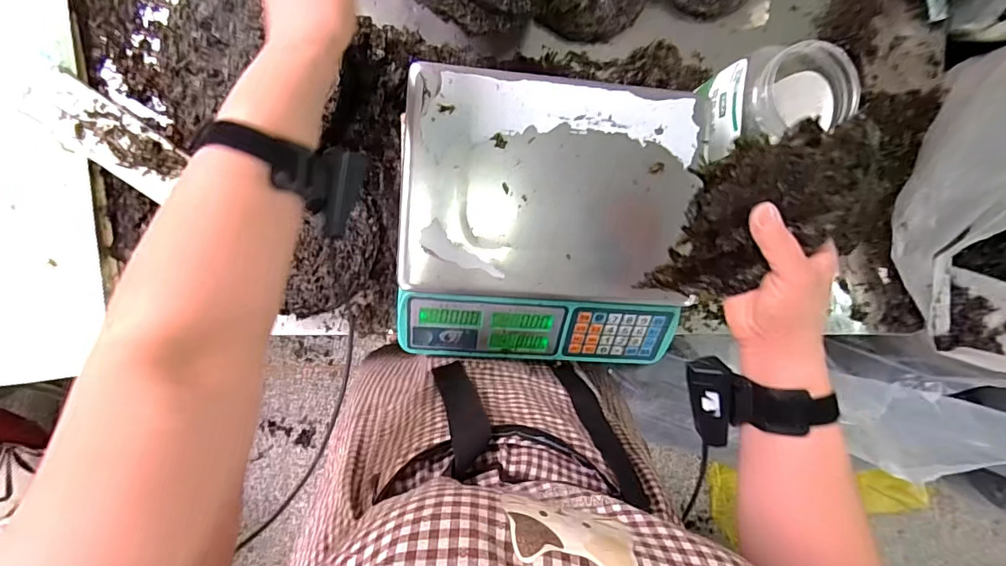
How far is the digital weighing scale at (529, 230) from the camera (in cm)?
55.0
